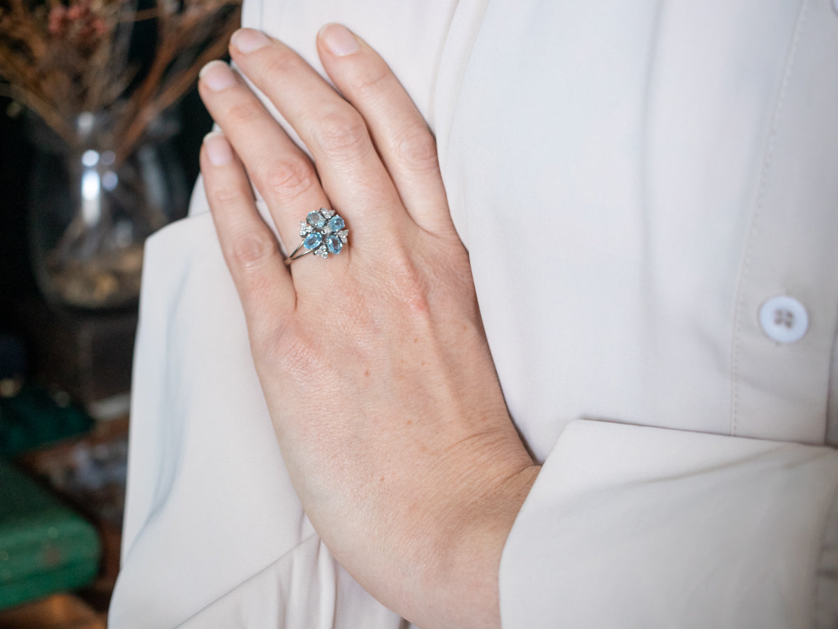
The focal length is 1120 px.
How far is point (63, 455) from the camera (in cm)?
57.9
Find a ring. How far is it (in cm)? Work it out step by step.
Location: (321, 235)
Opposite edges: (285, 263), (343, 219)
Span in the image = sqrt((343 - 285)^2 + (263 - 219)^2) = 73 px
Actual span ≈ 2.2 cm
Distance from the camera = focal length * actual span / span in the image = 1120 * 2.2 / 73 = 33.8 cm
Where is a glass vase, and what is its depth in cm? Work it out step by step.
Location: (100, 210)
Opposite edges: (68, 305), (162, 117)
Span in the image = sqrt((162 - 68)^2 + (305 - 117)^2) = 210 px
Actual span ≈ 11.4 cm
Distance from the camera = focal length * actual span / span in the image = 1120 * 11.4 / 210 = 60.8 cm
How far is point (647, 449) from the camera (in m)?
0.311
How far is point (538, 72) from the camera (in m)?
0.326
